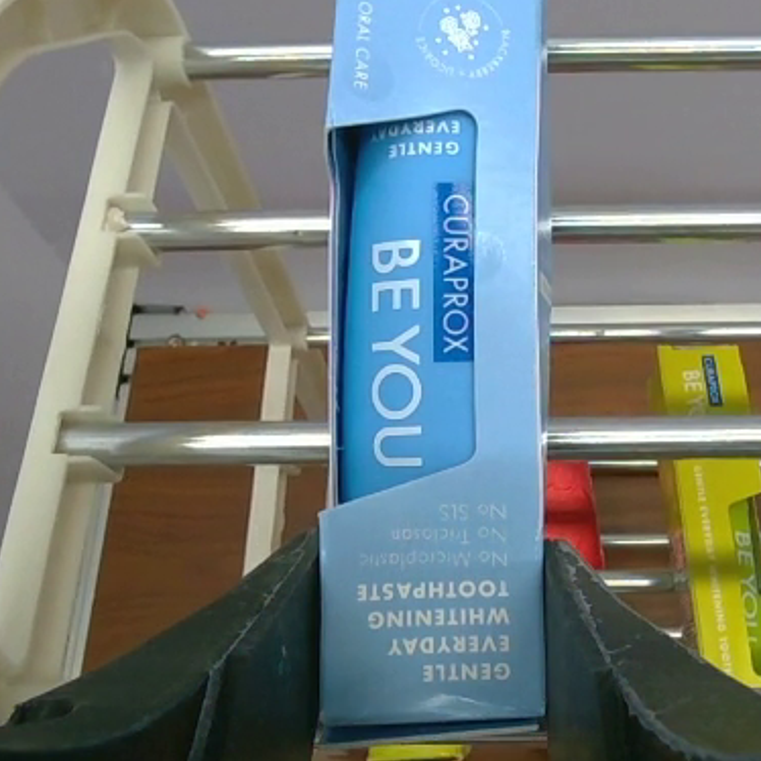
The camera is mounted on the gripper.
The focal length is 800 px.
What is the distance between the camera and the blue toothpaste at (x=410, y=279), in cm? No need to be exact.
Around 14 centimeters.
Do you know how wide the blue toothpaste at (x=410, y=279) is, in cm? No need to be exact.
2 centimeters wide.
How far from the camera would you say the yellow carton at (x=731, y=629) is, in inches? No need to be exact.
11 inches or so.
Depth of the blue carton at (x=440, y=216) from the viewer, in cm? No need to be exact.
I'd say 14 centimeters.
